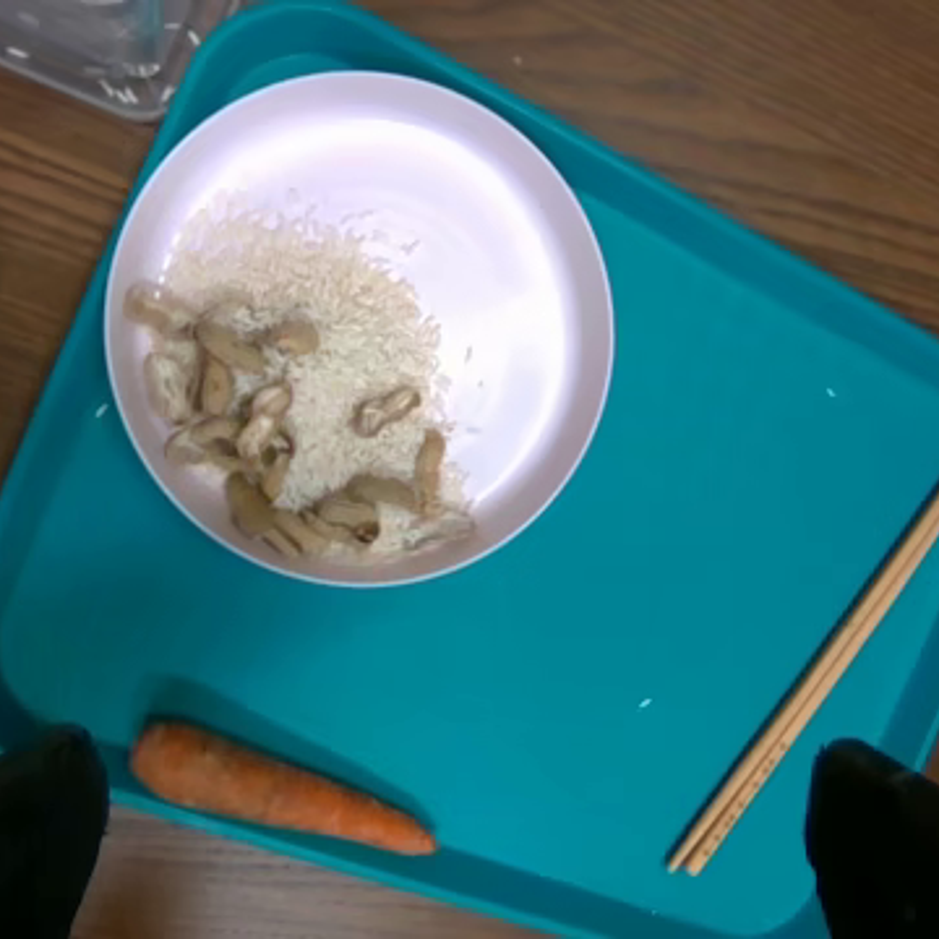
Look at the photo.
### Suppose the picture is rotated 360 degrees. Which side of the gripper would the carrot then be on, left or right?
left

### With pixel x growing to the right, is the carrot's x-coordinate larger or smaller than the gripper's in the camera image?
smaller

